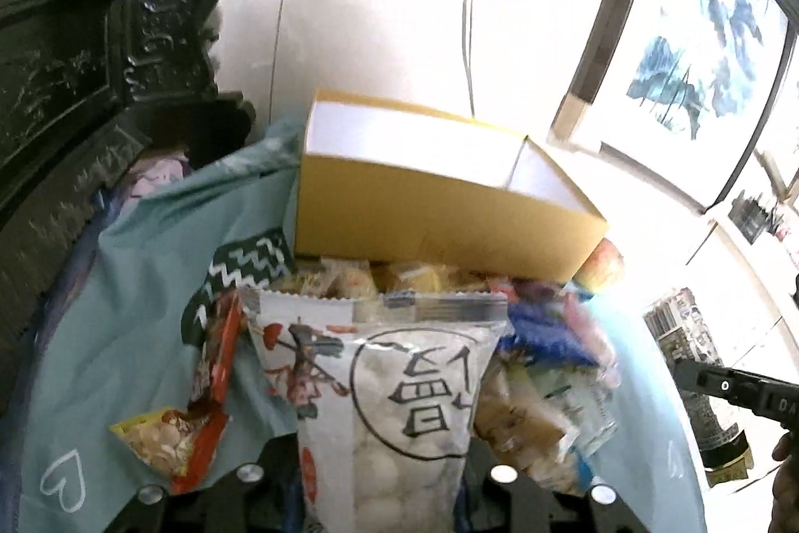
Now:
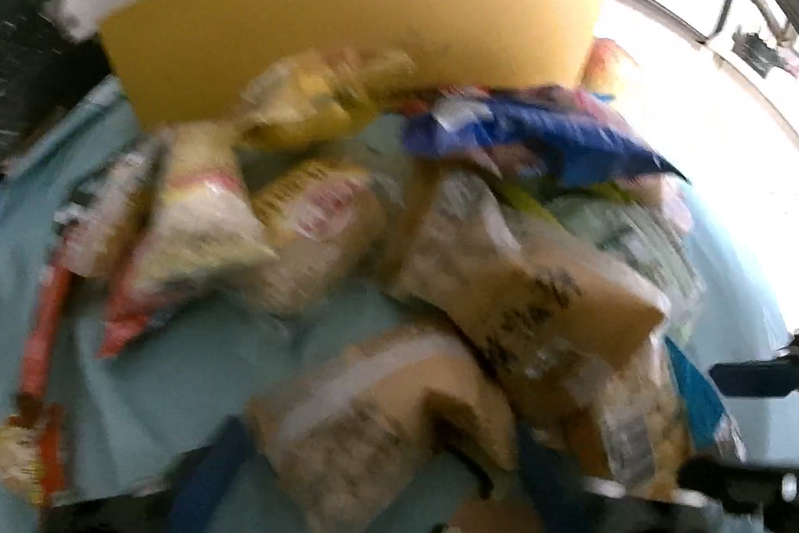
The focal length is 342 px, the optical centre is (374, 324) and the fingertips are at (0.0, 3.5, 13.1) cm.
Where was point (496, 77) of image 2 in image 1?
[522, 269]
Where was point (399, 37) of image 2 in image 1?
[475, 241]
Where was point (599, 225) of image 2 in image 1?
[555, 378]
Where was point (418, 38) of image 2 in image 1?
[486, 243]
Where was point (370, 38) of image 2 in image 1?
[458, 237]
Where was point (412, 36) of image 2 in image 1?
[483, 241]
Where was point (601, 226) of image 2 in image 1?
[555, 381]
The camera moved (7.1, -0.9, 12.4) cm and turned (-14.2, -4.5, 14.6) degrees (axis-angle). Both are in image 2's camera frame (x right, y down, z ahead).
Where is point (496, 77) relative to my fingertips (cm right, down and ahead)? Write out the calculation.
In image 1: (522, 269)
Lens distortion: too large to triangulate
Estimated depth ≈ 18.3 cm
Right of the camera ≈ 8.6 cm
Down from the camera ≈ -17.4 cm
From the fingertips = (right, down, depth) - fingertips = (8.6, -17.4, 18.3) - (0.0, 3.5, 13.1) = (8.6, -20.9, 5.2) cm
Between the fingers? no
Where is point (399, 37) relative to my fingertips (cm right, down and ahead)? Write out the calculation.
In image 1: (475, 241)
Lens distortion: large, but it has little effect on this depth
Corrected for the turn = (475, 241) rotated by (14.2, 4.5, -14.6) degrees = (478, 110)
Shift in x = 478 - 399 = 79 px
Pixels from centre = 478 - 374 = 104 px
Depth = (focal length × move right - pixels from centre × move ahead) / shift = (342 × 7.1 - 104 × 12.4) / 79 = (2428.2 - 1289.6) / 79 = 1138.6 / 79 = 14.4 cm
Right of the camera ≈ 1.4 cm
Down from the camera ≈ -16.5 cm
From the fingertips = (right, down, depth) - fingertips = (1.4, -16.5, 14.4) - (0.0, 3.5, 13.1) = (1.4, -20.0, 1.3) cm
Between the fingers? no
